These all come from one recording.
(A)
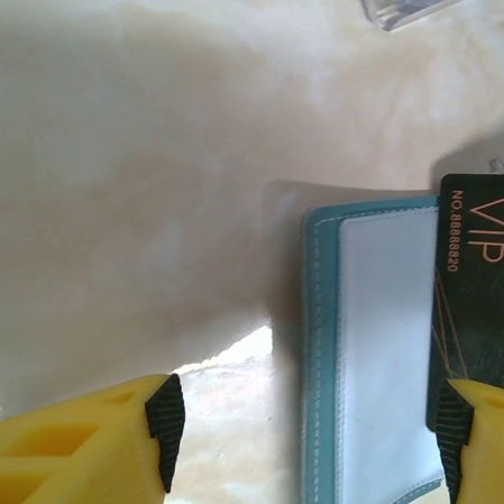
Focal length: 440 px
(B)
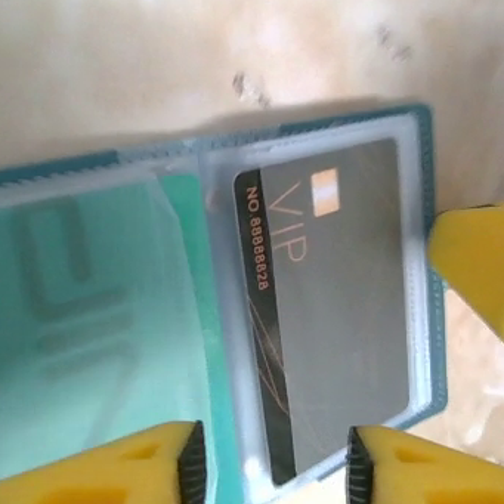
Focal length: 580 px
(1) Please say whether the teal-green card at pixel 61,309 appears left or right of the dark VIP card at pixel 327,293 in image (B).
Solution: left
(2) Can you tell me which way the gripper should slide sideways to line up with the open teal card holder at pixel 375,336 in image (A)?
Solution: right
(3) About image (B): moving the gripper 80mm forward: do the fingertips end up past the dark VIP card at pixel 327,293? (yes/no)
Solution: yes
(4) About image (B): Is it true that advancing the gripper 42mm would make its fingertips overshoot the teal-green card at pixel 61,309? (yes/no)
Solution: yes
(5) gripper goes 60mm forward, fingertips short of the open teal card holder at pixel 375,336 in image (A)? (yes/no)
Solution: no
